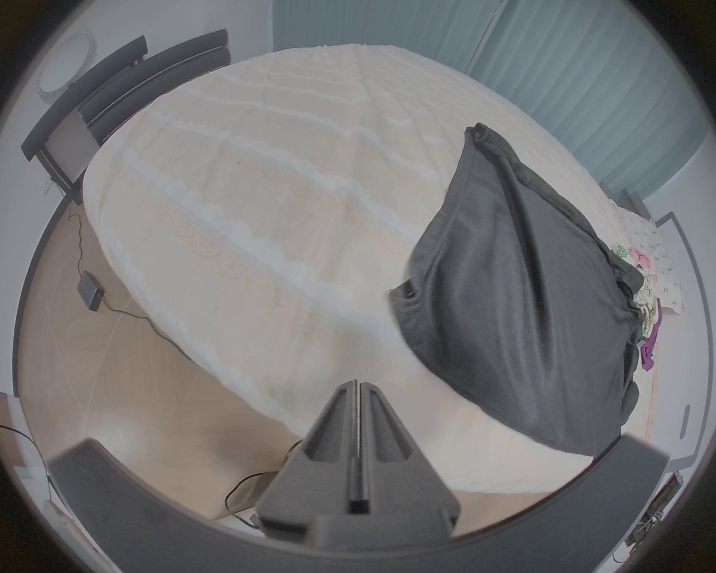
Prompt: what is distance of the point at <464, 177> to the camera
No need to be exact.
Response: 17 centimetres

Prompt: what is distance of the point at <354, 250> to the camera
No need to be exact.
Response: 12 centimetres

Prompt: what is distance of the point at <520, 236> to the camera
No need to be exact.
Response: 16 centimetres

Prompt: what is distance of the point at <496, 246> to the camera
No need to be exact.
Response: 14 centimetres

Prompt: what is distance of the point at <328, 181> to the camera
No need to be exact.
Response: 14 centimetres

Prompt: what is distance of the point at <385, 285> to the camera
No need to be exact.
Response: 12 centimetres

